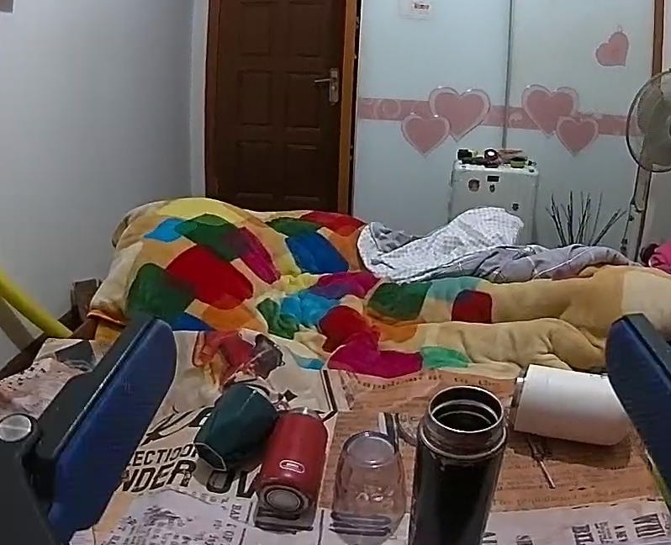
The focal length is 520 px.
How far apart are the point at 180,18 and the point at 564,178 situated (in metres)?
2.280

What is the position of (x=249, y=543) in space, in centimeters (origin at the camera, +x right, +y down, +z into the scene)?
(-8.8, 26.9, 45.3)

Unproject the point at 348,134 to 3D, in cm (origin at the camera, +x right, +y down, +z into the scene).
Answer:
(5.7, -63.5, 233.8)

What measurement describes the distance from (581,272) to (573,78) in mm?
1531

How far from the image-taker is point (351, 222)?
143.5 centimetres

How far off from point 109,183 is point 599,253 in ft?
6.455

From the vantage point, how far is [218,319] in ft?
3.023

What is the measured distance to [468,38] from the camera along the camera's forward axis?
2140 millimetres

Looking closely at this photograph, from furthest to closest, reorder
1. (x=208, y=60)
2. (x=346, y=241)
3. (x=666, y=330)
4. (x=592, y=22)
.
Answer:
1. (x=208, y=60)
2. (x=592, y=22)
3. (x=346, y=241)
4. (x=666, y=330)

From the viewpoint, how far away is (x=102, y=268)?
2137 millimetres

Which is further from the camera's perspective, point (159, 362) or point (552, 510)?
point (552, 510)

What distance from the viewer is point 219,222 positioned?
119.7cm

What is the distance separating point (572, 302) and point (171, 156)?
8.096 ft

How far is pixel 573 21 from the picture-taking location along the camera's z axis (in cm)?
203.0

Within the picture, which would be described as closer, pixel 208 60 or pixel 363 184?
pixel 363 184

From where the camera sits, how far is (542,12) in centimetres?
203.9

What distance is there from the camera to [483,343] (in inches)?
36.78

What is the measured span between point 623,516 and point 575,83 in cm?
221.6

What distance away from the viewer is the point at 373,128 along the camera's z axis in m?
2.348

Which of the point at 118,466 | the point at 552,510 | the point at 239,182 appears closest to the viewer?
the point at 118,466

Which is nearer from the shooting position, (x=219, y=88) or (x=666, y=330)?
(x=666, y=330)

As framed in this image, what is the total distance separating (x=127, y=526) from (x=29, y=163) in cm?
148.1

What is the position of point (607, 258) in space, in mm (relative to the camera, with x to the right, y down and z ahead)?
(617, -12, 1069)
